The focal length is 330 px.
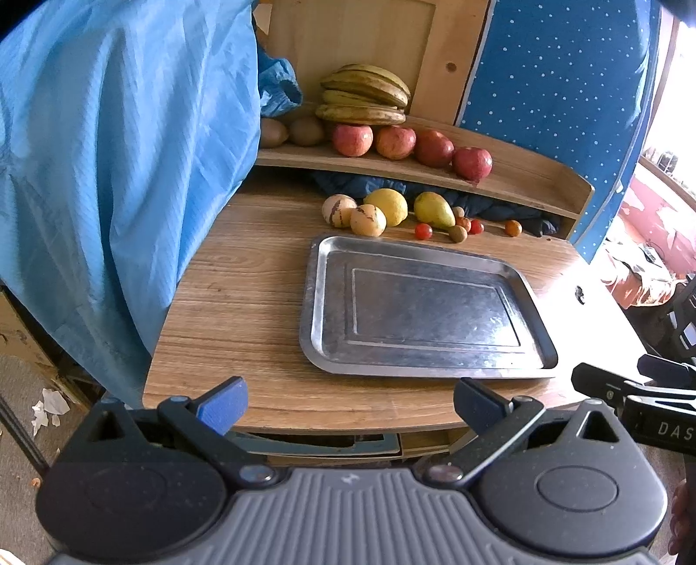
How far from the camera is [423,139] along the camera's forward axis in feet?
1.592

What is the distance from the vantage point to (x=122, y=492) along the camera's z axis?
4.3 centimetres

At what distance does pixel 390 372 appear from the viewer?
0.913ft

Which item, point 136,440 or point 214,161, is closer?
point 136,440

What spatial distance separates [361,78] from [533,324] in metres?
0.434

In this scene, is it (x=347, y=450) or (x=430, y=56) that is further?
(x=430, y=56)

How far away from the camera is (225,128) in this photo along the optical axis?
0.356 m

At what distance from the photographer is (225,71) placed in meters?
0.331

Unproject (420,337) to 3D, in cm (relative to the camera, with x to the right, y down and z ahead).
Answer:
(7.3, 3.9, 33.2)

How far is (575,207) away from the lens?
1.788 feet

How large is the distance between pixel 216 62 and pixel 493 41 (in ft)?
1.507

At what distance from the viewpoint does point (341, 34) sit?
39.8 centimetres

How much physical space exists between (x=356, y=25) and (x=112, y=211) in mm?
458

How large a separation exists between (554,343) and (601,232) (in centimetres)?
53.0

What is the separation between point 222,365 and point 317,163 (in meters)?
0.325

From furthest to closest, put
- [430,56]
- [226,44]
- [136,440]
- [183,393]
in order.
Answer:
1. [430,56]
2. [226,44]
3. [183,393]
4. [136,440]

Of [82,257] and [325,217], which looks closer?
[82,257]

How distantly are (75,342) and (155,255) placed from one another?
28.0 cm

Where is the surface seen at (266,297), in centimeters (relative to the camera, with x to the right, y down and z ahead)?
(-8.9, -0.3, 33.3)

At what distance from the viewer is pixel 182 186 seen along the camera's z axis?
0.273 meters

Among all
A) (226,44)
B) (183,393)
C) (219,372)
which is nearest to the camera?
(183,393)

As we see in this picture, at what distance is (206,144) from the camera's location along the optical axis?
13.61 inches

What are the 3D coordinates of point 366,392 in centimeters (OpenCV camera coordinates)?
(1.4, 8.1, 27.6)
